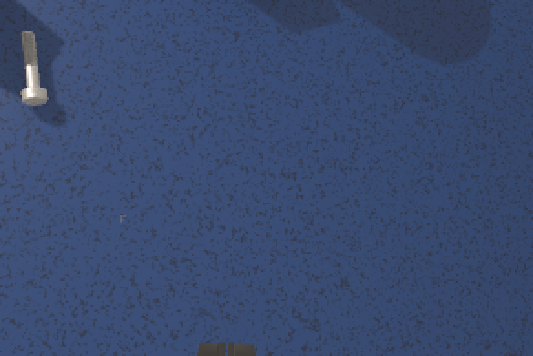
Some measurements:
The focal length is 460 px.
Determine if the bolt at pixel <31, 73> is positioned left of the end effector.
yes
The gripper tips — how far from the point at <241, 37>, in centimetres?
17.8cm
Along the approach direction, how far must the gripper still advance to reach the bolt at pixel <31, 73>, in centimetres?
10.3cm
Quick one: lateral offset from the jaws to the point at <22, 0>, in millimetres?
104mm to the left
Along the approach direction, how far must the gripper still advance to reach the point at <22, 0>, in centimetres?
12.4cm
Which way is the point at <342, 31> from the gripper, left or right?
right
